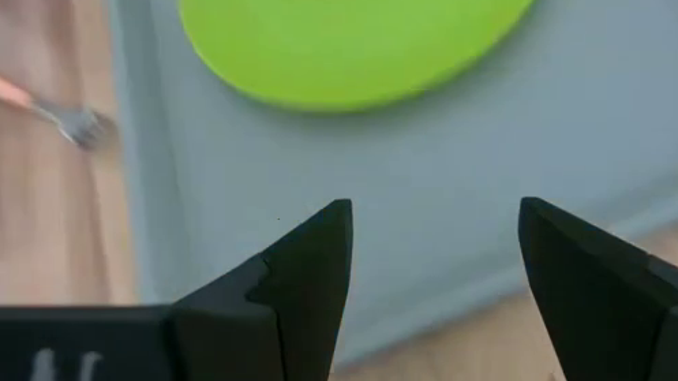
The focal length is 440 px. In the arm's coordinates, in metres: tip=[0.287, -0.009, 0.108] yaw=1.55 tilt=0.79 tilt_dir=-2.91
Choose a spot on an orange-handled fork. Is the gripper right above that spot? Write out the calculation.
Orange-handled fork: at (78, 122)
Where the gripper would land: (470, 272)
Offset right in the picture ≈ -0.253 m
Offset up in the picture ≈ 0.100 m
Picture right, in the arm's axes = (cos(yaw), sin(yaw)) = (cos(1.55), sin(1.55)) = (0.021, 1.000)
Picture up, in the arm's axes = (-sin(yaw), cos(yaw)) = (-1.000, 0.021)
Move = offset right * picture right + offset up * picture up = -0.253 * (0.021, 1.000) + 0.100 * (-1.000, 0.021) = (-0.105, -0.251) m
Target = tip + move = (0.287, -0.009) + (-0.105, -0.251) = (0.182, -0.260) m
Distance to move = sqrt((-0.105)^2 + (-0.251)^2) = 0.272 m
Lined up (within 0.02 m)? 0.272 >= 0.02, so no
